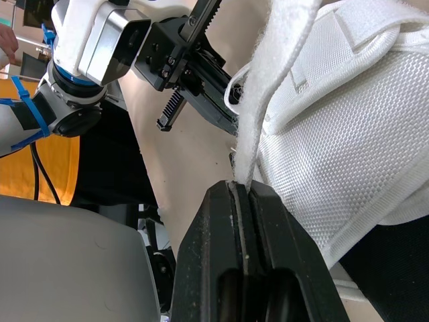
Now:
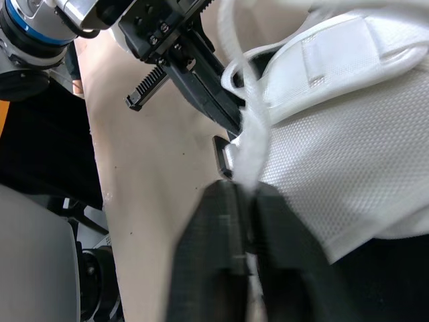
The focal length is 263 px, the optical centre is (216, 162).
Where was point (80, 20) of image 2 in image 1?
[99, 81]
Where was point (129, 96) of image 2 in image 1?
[158, 120]
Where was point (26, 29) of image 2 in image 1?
[72, 79]
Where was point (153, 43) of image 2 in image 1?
[165, 76]
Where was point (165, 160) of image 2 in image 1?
[202, 170]
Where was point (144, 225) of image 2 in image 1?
hidden
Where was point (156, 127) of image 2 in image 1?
[191, 139]
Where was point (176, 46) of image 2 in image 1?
[186, 72]
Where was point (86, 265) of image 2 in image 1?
[159, 265]
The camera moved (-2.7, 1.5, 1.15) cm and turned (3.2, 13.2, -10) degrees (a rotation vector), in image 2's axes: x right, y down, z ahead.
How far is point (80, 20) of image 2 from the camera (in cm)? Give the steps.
Match in image 1: (99, 81)
Lens distortion: small
With the camera's turn undone = (99, 81) rotated by (-3.2, -13.2, 10) degrees = (38, 60)
Shift in x = 38 − 80 = -42 px
Pixels from centre = 38 − 216 = -178 px
Depth = (focal length × move right − pixels from centre × move ahead) ÷ shift = (263 × (-2.7) − (-178) × 1.15) ÷ (-42) = (-710.1 − (-204.7)) ÷ (-42) = -505.4 ÷ (-42) = 12.0 cm
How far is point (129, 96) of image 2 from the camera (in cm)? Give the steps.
Match in image 1: (158, 120)
Lens distortion: small
With the camera's turn undone = (158, 120) rotated by (-3.2, -13.2, 10) degrees = (99, 117)
Shift in x = 99 − 129 = -30 px
Pixels from centre = 99 − 216 = -117 px
Depth = (focal length × move right − pixels from centre × move ahead) ÷ shift = (263 × (-2.7) − (-117) × 1.15) ÷ (-30) = (-710.1 − (-134.55)) ÷ (-30) = -575.55 ÷ (-30) = 19.2 cm
